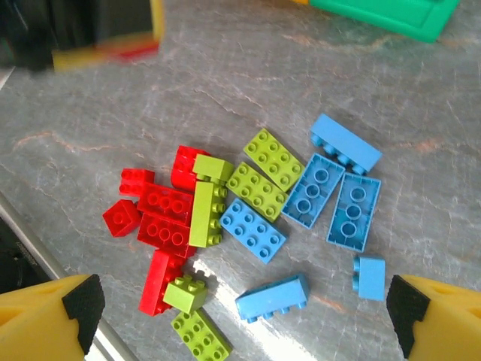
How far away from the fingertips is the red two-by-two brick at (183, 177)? approx. 234 mm
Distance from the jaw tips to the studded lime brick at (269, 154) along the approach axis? approx. 211 mm
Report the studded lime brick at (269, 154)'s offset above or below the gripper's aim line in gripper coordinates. down: 37 mm
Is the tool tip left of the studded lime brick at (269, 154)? yes
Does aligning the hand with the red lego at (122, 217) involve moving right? no
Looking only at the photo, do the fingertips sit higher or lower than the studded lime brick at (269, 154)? lower
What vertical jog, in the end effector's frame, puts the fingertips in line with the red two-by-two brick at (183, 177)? down: 64 mm
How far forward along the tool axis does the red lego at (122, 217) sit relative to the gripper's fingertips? approx. 208 mm
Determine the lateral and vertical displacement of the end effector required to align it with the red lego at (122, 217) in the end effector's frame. left: 136 mm, down: 112 mm
